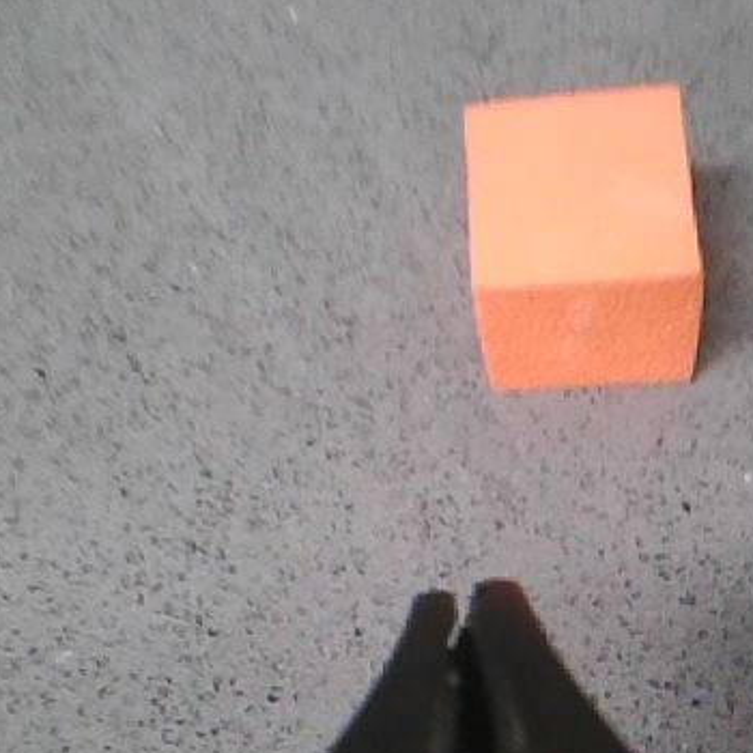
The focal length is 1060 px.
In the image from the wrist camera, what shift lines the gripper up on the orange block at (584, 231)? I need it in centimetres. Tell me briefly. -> Correction is 2.6cm to the right and 1.1cm up.
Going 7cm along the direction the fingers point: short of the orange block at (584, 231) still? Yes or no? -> Yes.
